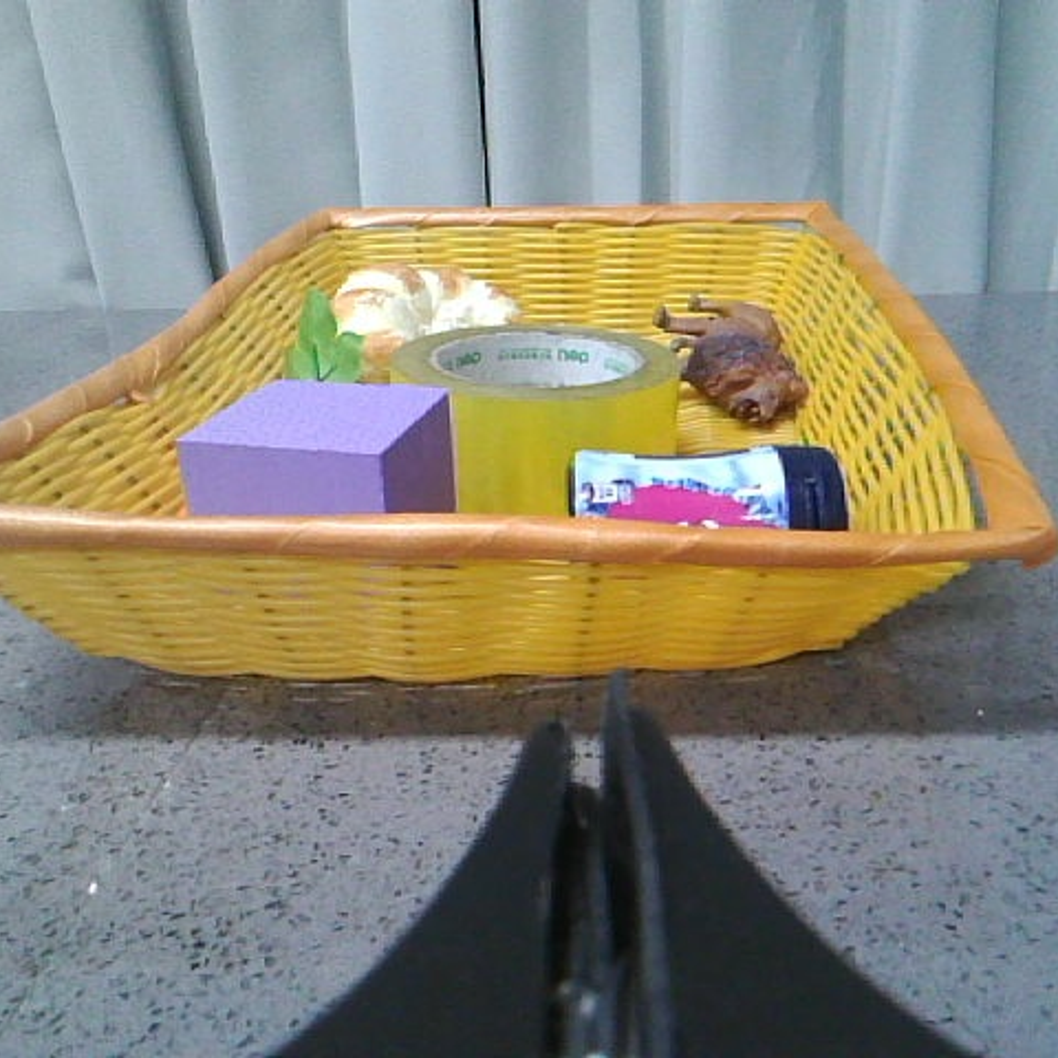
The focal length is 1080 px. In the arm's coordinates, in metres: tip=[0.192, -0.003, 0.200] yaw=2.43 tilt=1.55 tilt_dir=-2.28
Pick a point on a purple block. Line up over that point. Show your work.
Purple block: pixel (320, 450)
Going straight down, the gripper lands: below the picture
Gap right in the picture ≈ -0.075 m
Gap up in the picture ≈ 0.179 m
Picture right, in the arm's axes = (cos(yaw), sin(yaw)) = (cos(2.43), sin(2.43)) = (-0.757, 0.653)
Picture up, in the arm's axes = (-sin(yaw), cos(yaw)) = (-0.653, -0.757)
Move = gap right · picture right + gap up · picture up = -0.075 · (-0.757, 0.653) + 0.179 · (-0.653, -0.757) = (-0.060, -0.184) m
Target = tip + move = (0.192, -0.003) + (-0.060, -0.184) = (0.132, -0.187) m
Length of the move = √((-0.060)² + (-0.184)²) = 0.194 m
Already lined up (within 0.02 m)? 0.194 ≥ 0.02, so no
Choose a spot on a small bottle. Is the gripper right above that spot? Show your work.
Small bottle: pixel (708, 488)
Going straight down, the gripper lands: below the picture
Gap right in the picture ≈ 0.030 m
Gap up in the picture ≈ 0.191 m
Picture right, in the arm's axes = (cos(yaw), sin(yaw)) = (cos(2.43), sin(2.43)) = (-0.757, 0.653)
Picture up, in the arm's axes = (-sin(yaw), cos(yaw)) = (-0.653, -0.757)
Move = gap right · picture right + gap up · picture up = 0.030 · (-0.757, 0.653) + 0.191 · (-0.653, -0.757) = (-0.147, -0.125) m
Target = tip + move = (0.192, -0.003) + (-0.147, -0.125) = (0.045, -0.128) m
Length of the move = √((-0.147)² + (-0.125)²) = 0.193 m
Lined up (within 0.02 m)? 0.193 ≥ 0.02, so no
